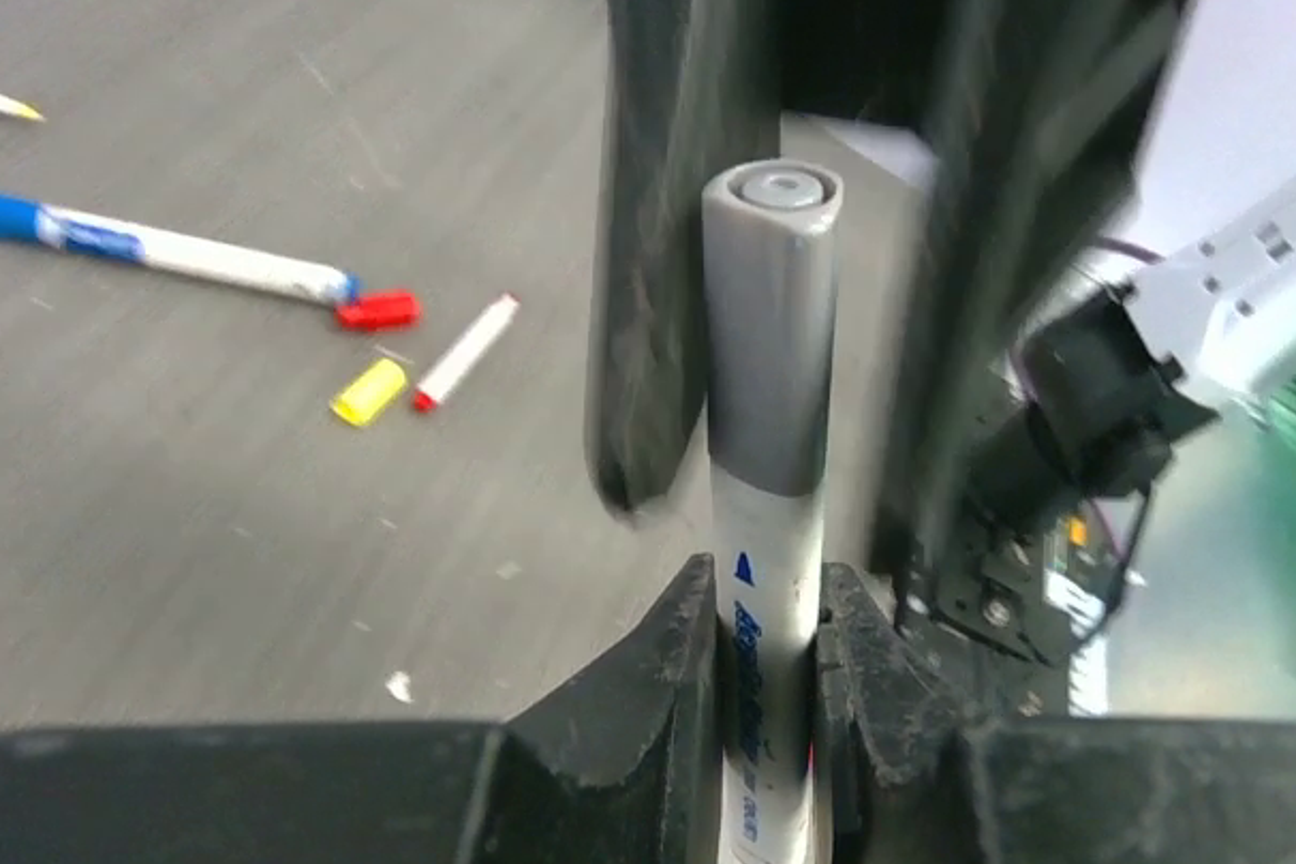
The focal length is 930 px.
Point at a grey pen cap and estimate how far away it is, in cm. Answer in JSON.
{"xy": [768, 197], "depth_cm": 7.7}
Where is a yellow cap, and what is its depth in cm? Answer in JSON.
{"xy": [366, 396], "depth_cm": 38.3}
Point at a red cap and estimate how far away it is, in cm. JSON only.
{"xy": [379, 311], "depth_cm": 40.5}
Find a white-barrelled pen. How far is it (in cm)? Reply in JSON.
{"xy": [492, 321], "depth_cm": 43.8}
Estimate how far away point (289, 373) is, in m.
0.38
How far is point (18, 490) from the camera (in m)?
0.31
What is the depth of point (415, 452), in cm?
39.0
